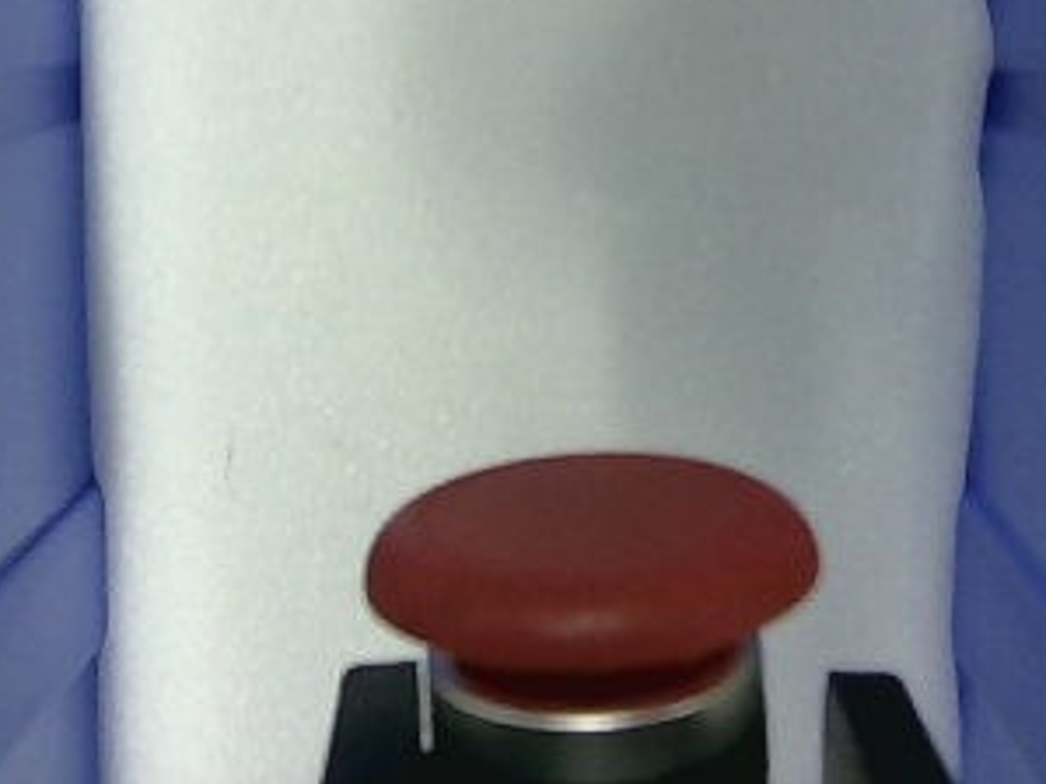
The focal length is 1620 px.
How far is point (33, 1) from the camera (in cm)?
28.6
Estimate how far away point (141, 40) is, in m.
0.308
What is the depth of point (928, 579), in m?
0.316
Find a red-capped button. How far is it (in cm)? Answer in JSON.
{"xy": [592, 575], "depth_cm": 13.7}
